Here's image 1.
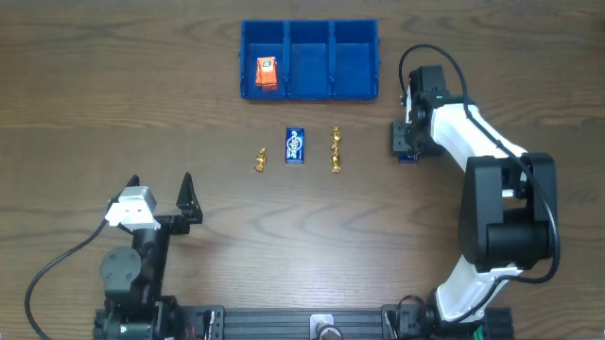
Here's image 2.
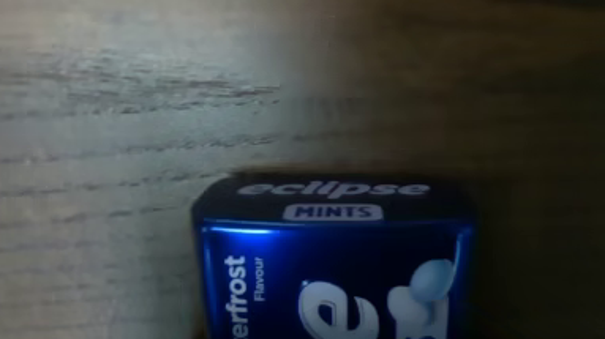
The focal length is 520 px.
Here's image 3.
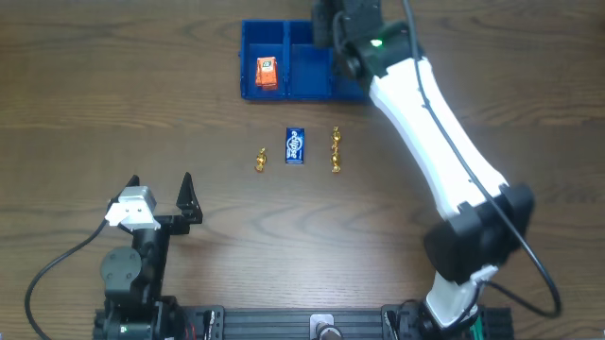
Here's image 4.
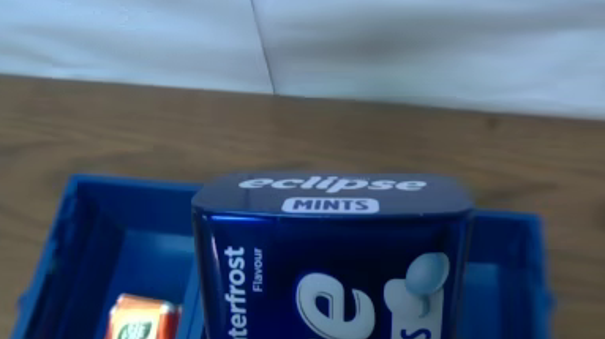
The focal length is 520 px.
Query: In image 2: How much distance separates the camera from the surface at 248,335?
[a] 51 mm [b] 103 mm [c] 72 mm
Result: c
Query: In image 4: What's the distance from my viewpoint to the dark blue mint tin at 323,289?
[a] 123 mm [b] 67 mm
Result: b
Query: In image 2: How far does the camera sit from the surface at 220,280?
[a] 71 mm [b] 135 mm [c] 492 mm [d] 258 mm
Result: a
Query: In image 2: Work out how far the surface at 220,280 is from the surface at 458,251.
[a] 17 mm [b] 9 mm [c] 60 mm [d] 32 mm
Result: d
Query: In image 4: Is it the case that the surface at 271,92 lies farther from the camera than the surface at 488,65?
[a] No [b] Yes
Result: b
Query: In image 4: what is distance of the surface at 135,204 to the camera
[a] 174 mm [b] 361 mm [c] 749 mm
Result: b
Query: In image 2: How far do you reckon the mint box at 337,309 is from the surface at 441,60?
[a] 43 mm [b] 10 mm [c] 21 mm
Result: a
